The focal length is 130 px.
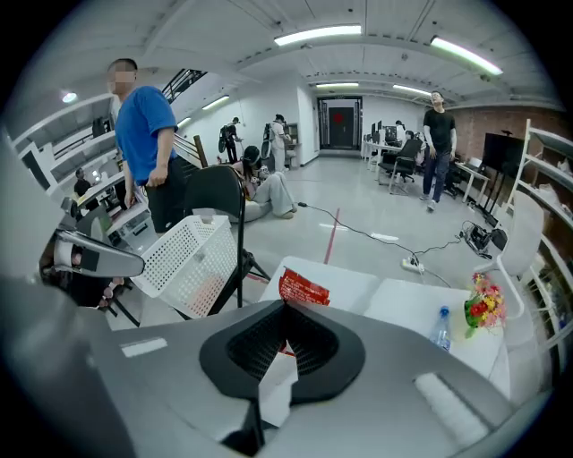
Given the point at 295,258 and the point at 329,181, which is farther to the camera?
the point at 329,181

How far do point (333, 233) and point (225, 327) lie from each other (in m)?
1.321

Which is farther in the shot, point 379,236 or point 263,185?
point 263,185

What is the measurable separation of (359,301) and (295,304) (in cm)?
37.6

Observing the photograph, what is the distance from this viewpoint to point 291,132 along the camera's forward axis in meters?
3.279

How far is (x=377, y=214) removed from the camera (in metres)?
1.476

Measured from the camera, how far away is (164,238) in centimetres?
42.4

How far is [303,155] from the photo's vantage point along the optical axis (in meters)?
3.675

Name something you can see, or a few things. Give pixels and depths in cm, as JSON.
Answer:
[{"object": "flat red foil packet", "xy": [303, 289], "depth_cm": 11.6}]

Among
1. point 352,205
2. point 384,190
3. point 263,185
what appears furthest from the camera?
point 384,190

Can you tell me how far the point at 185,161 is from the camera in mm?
3552

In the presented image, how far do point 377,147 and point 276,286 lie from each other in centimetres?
319.5

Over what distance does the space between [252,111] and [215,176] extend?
4.433m

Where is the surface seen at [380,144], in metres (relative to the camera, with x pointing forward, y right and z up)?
(2.096, 1.884, 1.779)

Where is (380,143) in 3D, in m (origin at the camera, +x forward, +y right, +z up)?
(2.089, 1.883, 1.797)

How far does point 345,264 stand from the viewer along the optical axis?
3.240 ft

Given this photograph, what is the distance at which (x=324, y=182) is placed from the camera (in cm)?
251.0

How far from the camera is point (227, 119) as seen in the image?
138.22 inches
